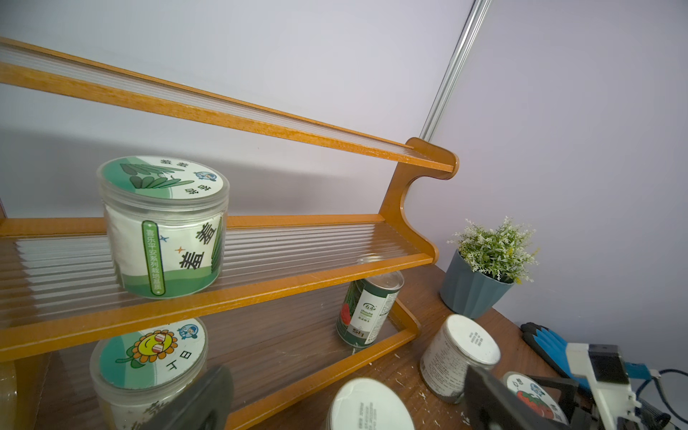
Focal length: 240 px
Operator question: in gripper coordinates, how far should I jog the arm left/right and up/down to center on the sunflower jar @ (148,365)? 6.5 inches to the left; 3.8 inches down
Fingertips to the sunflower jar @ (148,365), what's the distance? roughly 8.0 inches
